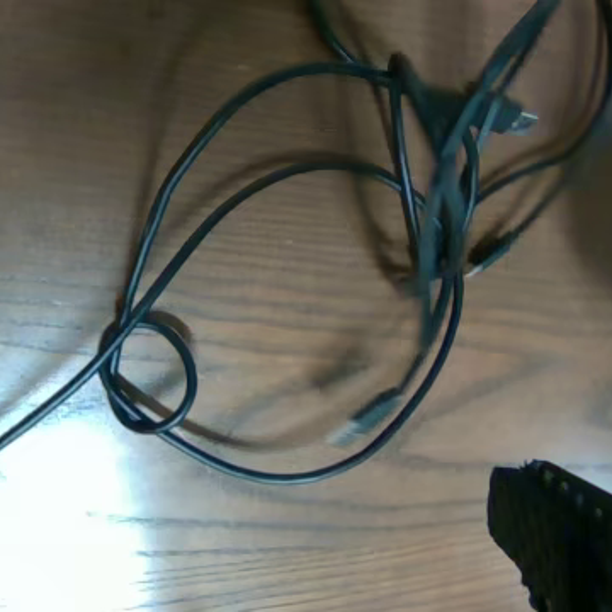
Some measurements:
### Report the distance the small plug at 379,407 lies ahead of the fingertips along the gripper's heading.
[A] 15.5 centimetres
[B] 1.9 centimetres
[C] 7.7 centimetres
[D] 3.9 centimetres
A

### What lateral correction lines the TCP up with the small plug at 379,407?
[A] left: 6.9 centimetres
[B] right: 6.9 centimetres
B

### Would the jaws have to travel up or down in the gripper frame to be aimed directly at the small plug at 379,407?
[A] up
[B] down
B

